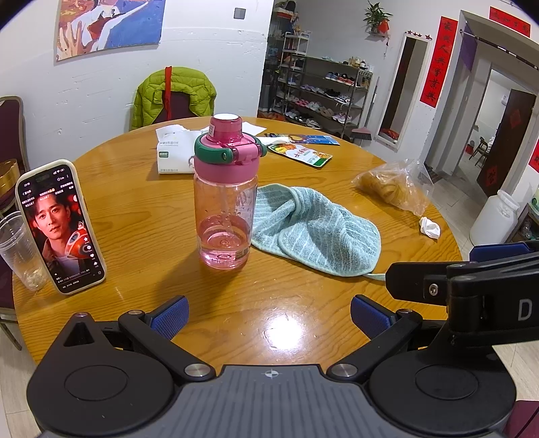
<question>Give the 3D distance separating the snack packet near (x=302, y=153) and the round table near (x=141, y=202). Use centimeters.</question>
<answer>43.4</answer>
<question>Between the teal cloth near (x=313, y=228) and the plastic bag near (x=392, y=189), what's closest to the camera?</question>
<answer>teal cloth</answer>
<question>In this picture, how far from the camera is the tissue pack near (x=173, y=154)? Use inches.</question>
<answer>18.3</answer>
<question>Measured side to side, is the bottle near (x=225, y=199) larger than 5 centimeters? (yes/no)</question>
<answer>yes</answer>
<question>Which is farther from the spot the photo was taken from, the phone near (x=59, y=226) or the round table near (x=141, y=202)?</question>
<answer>round table</answer>
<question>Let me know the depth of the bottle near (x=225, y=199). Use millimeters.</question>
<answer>261</answer>
